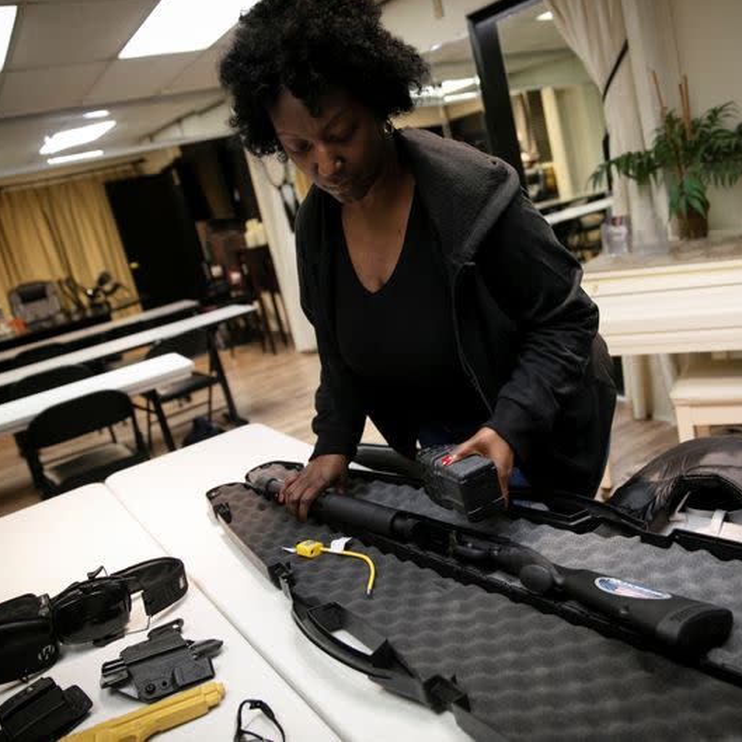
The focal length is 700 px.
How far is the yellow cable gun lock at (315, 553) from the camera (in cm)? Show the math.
Opposite edges: (281, 547), (371, 594)
Actual size ≈ 17.7 cm
Apparent size = sqrt((371 - 281)^2 + (594 - 547)^2) = 102 px
Distance = focal length * actual size / apparent size = 700 * 17.7 / 102 = 121.5 cm
